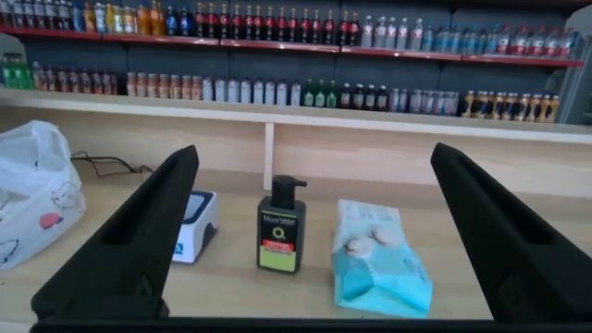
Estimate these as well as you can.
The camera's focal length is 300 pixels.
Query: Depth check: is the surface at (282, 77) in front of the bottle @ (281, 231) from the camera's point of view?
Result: no
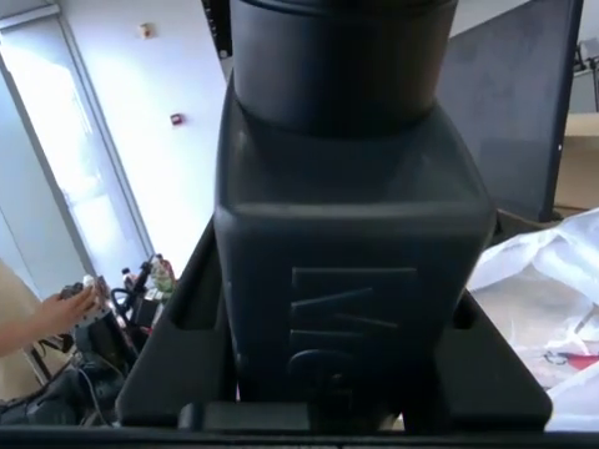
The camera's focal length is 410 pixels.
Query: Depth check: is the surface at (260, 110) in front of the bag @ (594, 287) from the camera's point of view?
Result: yes
